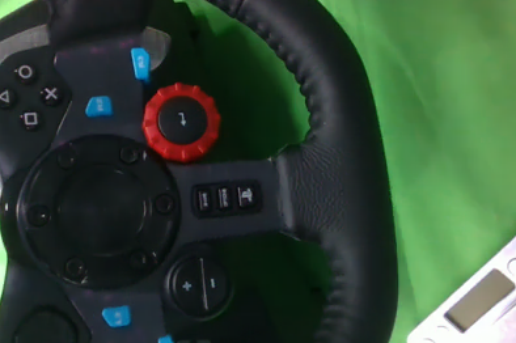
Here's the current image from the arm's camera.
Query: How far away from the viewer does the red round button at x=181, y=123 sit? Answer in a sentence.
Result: The red round button at x=181, y=123 has a depth from the camera of 267 millimetres.
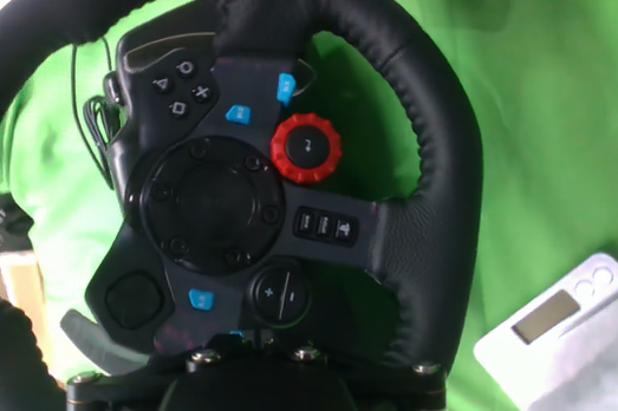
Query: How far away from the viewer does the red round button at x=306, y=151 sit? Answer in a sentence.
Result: The red round button at x=306, y=151 has a depth from the camera of 267 millimetres.
